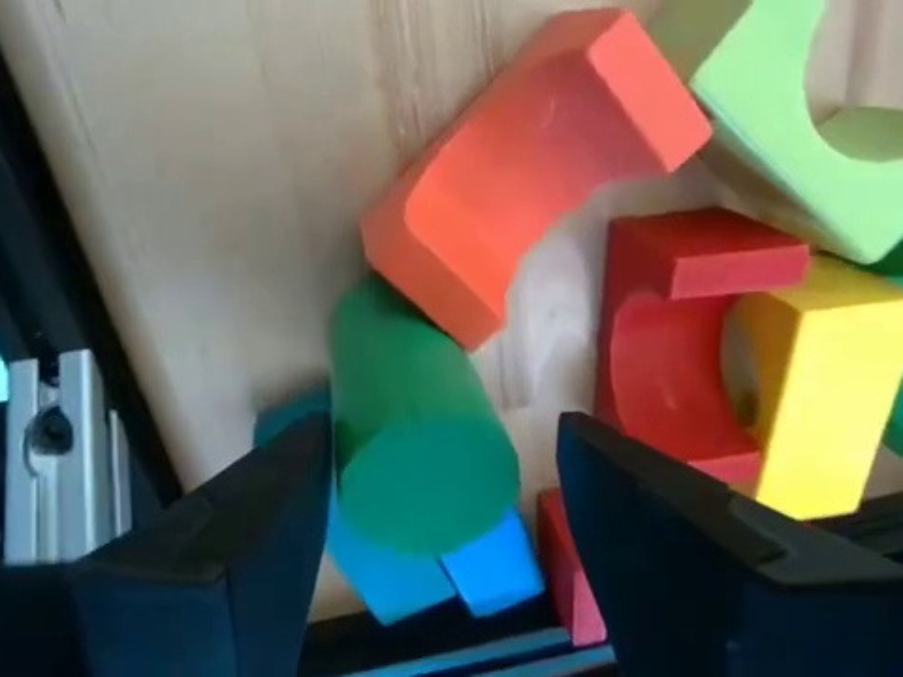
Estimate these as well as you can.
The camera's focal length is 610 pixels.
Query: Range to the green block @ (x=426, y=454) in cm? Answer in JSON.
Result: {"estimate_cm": 9.1}
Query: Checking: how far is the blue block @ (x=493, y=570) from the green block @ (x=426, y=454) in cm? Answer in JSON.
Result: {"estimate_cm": 9.1}
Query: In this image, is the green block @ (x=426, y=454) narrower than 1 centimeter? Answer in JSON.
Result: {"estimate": false}
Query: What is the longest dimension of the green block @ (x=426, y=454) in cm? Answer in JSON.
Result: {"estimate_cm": 4.5}
